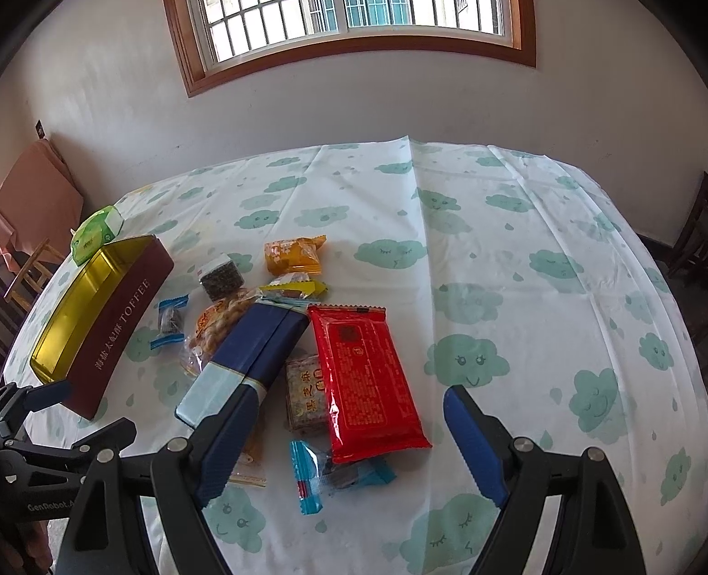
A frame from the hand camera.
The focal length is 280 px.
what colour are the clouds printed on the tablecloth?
Pale green
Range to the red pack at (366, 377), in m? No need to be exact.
about 0.16 m
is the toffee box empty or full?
The toffee box looks empty.
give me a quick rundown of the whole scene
A table with a cloud-print cloth has a pile of wrapped snacks on it, with an open-topped box to the left. Black gripper fingers with padded tips come in from the bottom edge. Behind the table is a plain wall with a wood-framed window.
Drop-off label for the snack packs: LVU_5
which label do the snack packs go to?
The snack packs go to LVU_5.
